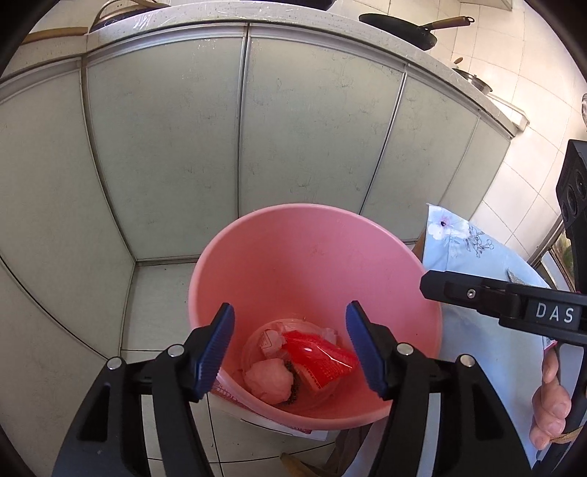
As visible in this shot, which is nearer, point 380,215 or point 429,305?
point 429,305

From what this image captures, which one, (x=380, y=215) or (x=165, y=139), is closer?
(x=165, y=139)

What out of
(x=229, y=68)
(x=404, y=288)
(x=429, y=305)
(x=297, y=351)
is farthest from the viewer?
(x=229, y=68)

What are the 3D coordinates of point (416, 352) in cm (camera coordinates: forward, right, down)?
(7.0, 4.7, 4.0)

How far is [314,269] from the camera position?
312 mm

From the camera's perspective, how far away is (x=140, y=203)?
512mm

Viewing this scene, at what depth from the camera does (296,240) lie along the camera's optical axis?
0.919 ft

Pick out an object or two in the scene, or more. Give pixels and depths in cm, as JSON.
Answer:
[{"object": "pink bin", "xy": [312, 234], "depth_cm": 27.8}]

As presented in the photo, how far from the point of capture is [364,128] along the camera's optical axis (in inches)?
20.12

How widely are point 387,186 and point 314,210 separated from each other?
1.746ft

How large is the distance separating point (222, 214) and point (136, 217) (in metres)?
0.27

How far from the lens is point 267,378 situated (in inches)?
9.85

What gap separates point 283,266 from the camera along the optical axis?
11.86 inches

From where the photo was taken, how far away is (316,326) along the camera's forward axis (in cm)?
37.3

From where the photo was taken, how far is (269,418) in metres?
0.11

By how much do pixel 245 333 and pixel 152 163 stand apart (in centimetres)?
44.8

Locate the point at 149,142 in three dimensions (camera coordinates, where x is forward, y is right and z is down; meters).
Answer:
(0.407, -0.329, -0.245)

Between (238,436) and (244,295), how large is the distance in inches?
16.91
